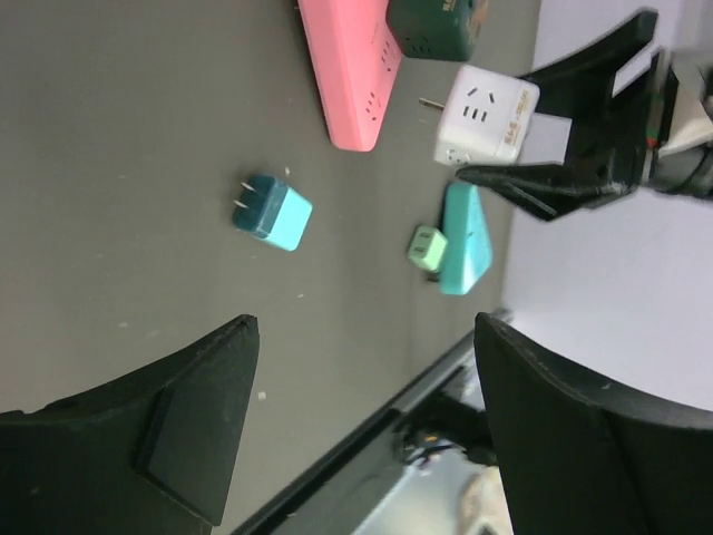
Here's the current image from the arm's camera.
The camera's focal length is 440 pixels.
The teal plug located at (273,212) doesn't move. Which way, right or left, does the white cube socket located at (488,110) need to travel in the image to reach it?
left
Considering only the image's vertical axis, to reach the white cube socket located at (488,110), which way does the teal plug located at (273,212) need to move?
up
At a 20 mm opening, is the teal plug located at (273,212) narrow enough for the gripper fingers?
No
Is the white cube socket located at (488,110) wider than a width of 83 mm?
No
